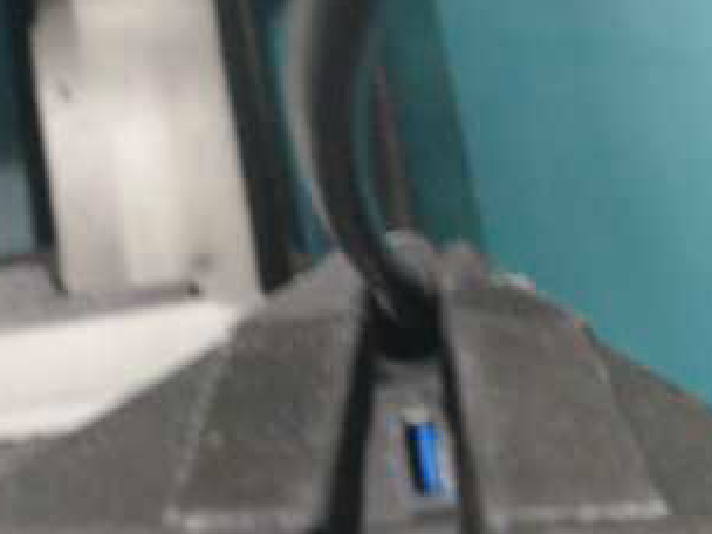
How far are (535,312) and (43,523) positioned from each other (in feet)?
0.173

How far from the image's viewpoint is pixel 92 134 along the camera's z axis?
27.8cm

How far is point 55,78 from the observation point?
280 mm

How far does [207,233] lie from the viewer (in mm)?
273

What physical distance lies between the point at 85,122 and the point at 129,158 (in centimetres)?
1.0

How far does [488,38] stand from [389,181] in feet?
0.139

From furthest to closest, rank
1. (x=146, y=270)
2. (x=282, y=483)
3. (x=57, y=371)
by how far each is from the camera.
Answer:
(x=146, y=270), (x=57, y=371), (x=282, y=483)

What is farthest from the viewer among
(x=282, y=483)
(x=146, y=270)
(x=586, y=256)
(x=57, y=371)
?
(x=586, y=256)

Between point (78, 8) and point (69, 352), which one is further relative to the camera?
point (78, 8)

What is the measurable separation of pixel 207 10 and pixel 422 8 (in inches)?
2.11

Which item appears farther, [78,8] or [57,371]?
[78,8]

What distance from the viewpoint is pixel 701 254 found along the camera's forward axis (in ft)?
1.006

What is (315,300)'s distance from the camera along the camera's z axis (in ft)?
0.432

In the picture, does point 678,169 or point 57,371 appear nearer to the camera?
point 57,371

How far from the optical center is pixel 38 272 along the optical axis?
251mm

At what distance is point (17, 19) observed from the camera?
30.0cm

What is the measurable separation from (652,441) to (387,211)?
197mm

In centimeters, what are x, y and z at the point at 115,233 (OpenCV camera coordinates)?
(-4.3, -0.6, 27.3)

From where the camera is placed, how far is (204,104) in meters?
0.280

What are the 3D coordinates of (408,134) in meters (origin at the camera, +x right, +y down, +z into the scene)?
(0.011, -0.027, 0.311)

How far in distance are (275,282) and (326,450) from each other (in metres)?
0.182

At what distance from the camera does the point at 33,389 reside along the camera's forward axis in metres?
0.239

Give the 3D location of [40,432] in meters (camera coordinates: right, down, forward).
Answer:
(-0.049, 0.026, 0.238)
